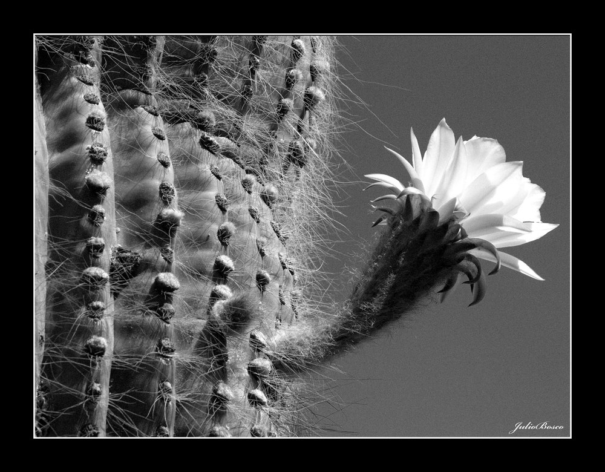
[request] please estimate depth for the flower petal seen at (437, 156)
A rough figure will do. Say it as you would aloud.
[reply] Sixty-one centimetres.
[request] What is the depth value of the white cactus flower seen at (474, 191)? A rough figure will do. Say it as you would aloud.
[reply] Fifty-nine centimetres.
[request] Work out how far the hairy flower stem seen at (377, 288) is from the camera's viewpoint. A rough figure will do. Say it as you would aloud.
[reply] Sixty-two centimetres.
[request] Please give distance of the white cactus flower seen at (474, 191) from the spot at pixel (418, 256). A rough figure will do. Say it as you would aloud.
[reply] Six centimetres.
